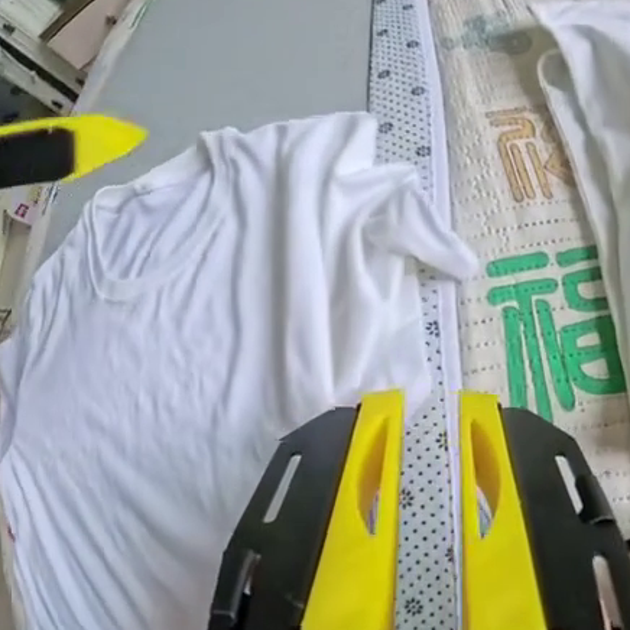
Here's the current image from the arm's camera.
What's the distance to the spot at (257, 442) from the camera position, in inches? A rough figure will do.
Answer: Estimated at 9 inches.
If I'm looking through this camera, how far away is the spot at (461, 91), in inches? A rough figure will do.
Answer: 10 inches from the camera.
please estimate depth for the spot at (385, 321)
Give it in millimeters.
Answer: I'd estimate 225 millimeters.
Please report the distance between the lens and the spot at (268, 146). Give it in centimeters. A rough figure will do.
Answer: About 31 centimeters.
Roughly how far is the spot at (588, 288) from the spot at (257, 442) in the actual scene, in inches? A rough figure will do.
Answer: Straight line: 8 inches.
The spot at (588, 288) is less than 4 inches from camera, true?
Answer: No
